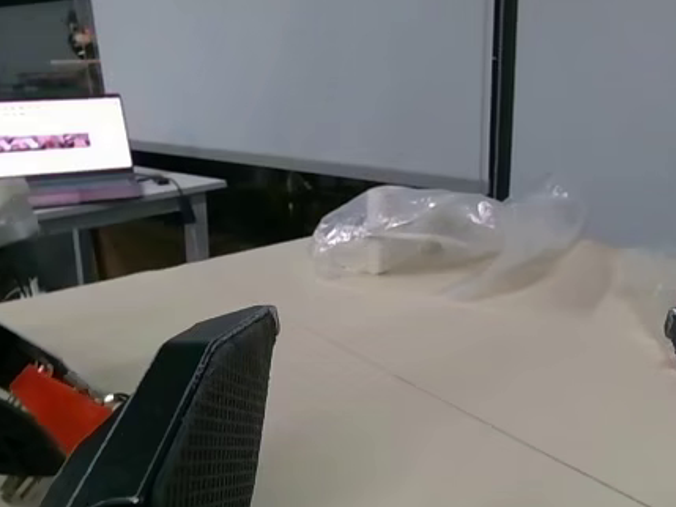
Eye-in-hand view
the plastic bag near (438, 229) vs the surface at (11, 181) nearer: surface at (11, 181)
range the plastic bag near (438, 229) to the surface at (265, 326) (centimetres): 49.1
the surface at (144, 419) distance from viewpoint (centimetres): 6.6
